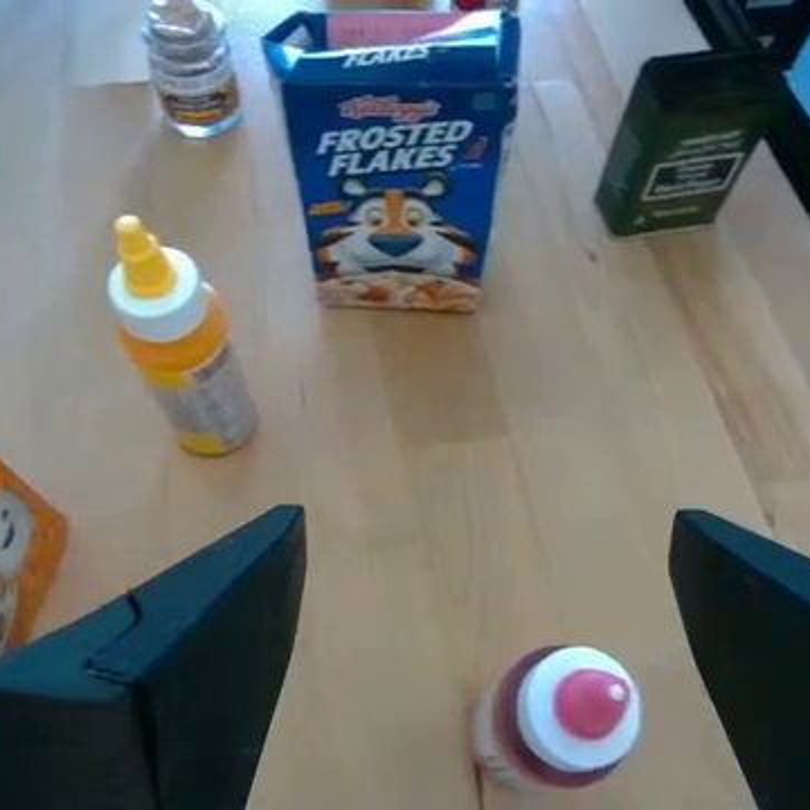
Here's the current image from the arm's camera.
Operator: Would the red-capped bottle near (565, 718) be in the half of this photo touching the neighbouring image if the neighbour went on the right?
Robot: yes
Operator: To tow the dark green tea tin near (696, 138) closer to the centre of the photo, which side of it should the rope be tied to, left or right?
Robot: left
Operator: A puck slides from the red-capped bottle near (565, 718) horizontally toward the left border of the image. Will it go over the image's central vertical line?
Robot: yes
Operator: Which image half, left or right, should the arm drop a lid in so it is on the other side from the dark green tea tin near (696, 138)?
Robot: left
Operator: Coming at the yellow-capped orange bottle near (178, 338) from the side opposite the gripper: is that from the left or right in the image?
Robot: left
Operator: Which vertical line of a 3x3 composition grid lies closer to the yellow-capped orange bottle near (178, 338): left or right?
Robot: left
